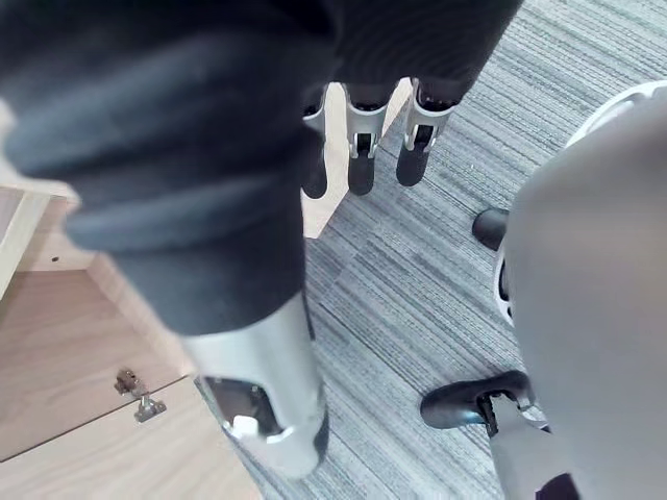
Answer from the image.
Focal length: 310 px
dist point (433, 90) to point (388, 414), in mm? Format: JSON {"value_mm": 623}
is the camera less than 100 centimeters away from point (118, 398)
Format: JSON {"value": true}
